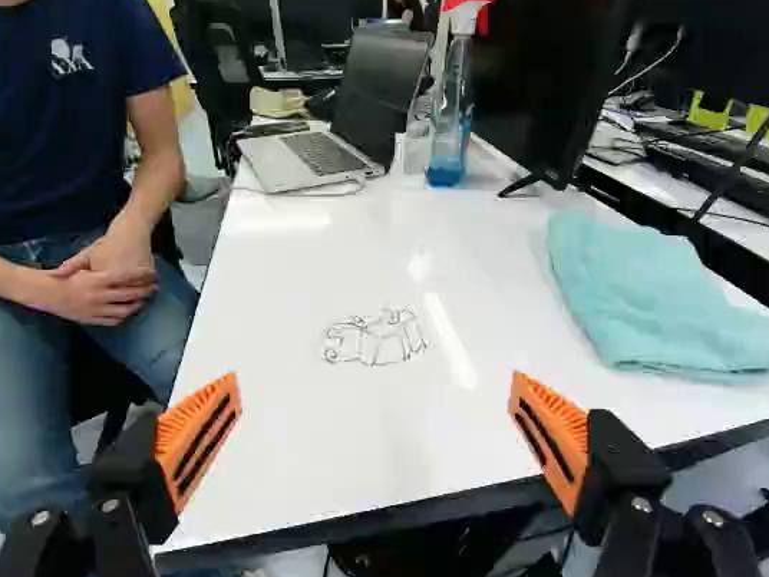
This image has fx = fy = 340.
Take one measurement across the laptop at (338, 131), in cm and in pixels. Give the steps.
Real size ~ 35.0 cm
Edges: (274, 193), (429, 46)
Apparent size = sqrt((429 - 274)**2 + (193 - 46)**2) = 214 px
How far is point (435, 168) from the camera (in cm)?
58.8
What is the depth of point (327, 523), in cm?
20.3
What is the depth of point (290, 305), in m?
0.355
